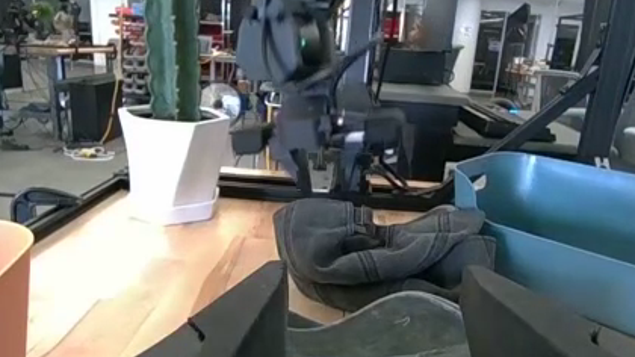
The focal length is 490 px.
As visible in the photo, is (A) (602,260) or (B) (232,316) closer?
(B) (232,316)

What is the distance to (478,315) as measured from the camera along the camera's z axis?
9.5cm

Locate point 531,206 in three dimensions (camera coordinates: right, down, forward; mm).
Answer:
(301, 40, 675)

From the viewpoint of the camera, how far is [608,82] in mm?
771

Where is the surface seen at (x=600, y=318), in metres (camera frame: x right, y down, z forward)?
(0.278, 0.137, 0.460)

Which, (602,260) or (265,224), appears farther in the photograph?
(265,224)

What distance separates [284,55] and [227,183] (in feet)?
1.671

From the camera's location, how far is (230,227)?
29.73 inches

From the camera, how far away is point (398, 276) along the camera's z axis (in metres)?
0.482

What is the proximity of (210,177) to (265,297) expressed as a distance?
2.333 feet

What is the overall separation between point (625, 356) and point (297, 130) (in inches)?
17.98

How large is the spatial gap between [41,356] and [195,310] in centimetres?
14.5

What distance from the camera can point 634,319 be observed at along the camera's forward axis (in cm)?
44.2

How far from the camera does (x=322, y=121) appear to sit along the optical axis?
498 millimetres

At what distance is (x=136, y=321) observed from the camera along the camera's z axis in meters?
0.479

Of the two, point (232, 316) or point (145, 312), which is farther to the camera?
point (145, 312)

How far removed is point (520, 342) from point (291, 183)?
900 millimetres

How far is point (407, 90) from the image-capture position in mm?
1509

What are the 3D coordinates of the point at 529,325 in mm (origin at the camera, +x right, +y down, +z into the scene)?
(33, 23, 74)

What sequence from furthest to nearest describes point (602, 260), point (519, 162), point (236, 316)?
1. point (519, 162)
2. point (602, 260)
3. point (236, 316)

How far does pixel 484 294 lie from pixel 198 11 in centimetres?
74.5

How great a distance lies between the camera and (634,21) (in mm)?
726

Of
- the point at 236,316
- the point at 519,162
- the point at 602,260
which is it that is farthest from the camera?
the point at 519,162
